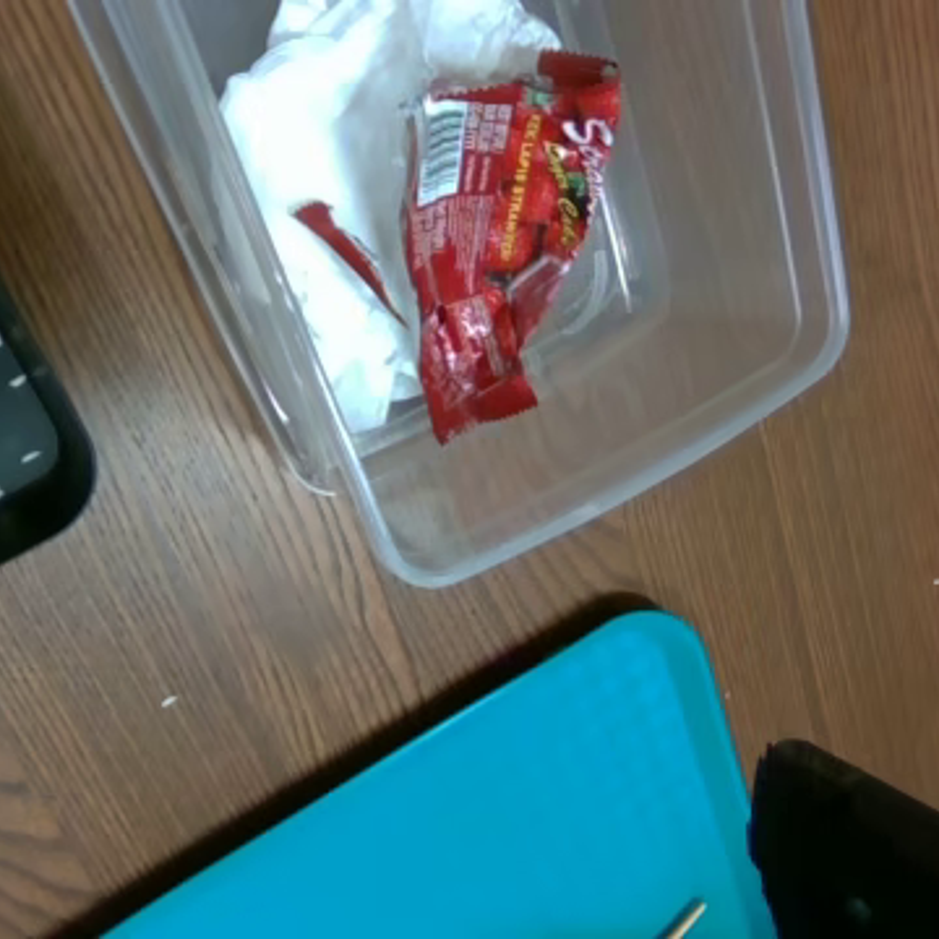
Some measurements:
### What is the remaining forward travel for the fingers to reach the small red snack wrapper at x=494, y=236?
About 9 inches

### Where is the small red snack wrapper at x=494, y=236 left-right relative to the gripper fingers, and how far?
Right by 2 inches

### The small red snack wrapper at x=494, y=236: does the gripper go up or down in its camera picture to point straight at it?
Up

